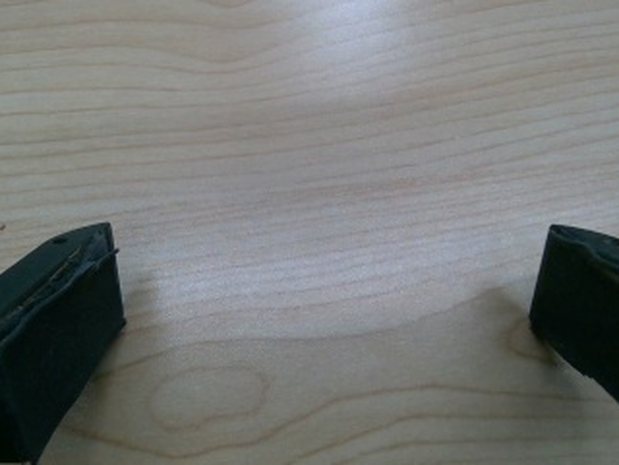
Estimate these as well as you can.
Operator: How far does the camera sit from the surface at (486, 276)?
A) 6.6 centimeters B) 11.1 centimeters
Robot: B)
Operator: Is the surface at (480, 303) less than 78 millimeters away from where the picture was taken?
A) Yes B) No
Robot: B)
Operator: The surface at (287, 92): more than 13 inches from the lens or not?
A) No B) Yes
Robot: A)
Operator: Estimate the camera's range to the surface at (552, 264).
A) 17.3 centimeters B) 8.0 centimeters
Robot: B)
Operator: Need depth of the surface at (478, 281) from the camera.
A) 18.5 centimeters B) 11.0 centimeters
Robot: B)
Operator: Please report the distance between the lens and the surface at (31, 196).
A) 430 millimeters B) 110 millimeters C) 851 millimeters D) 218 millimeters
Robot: B)
